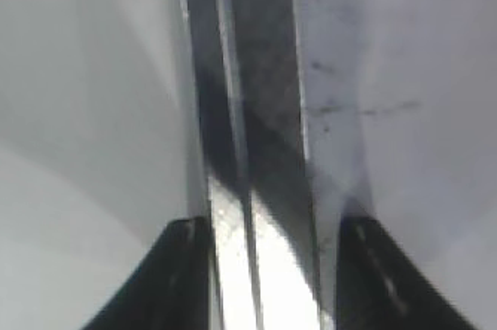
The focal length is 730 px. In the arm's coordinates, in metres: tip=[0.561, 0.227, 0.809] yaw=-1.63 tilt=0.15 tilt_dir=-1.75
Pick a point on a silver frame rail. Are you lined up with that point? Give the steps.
Silver frame rail: at (253, 196)
Spot straight below the gripper: (268, 252)
Offset right in the image ≈ -0.003 m
Offset up in the image ≈ 0.011 m
Image right, in the arm's axes = (cos(yaw), sin(yaw)) = (cos(-1.63), sin(-1.63)) = (-0.059, -0.998)
Image up, in the arm's axes = (-sin(yaw), cos(yaw)) = (0.998, -0.059)
Move = offset right × image right + offset up × image up = -0.003 × (-0.059, -0.998) + 0.011 × (0.998, -0.059) = (0.011, 0.002) m
Target = tip + move = (0.561, 0.227) + (0.011, 0.002) = (0.572, 0.229) m
Length of the move = √(0.011² + 0.002²) = 0.011 m
Lined up (within 0.02 m)? 0.011 < 0.02, so yes
